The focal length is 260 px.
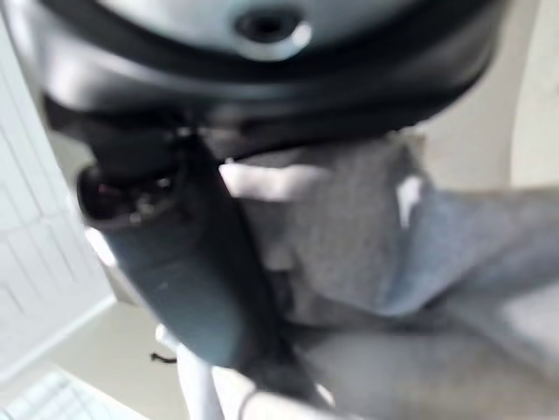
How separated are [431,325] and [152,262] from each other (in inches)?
3.04

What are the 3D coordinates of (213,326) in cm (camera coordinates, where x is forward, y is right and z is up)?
(7.4, -1.8, -3.0)

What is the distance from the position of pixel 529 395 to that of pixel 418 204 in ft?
0.174

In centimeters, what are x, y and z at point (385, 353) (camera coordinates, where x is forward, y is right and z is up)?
(7.6, 3.1, -3.9)

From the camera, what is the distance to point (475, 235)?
72mm

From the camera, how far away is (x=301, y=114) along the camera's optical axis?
58mm

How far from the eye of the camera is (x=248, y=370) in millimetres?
83

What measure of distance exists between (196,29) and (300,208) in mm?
44

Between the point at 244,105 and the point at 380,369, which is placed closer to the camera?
the point at 244,105

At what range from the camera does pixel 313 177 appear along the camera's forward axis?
0.069 metres

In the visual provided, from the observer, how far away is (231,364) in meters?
0.081

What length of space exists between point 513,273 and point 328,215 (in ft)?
0.169

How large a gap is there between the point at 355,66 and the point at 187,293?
64 mm

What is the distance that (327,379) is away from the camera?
0.259ft

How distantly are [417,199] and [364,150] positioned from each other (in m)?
0.022

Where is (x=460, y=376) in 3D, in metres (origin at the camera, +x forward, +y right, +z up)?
(0.070, 0.049, -0.042)

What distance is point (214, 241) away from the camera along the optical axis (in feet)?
0.211

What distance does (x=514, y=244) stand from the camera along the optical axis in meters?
0.071

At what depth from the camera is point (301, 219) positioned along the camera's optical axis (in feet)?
0.238

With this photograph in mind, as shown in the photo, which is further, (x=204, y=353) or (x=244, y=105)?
(x=204, y=353)
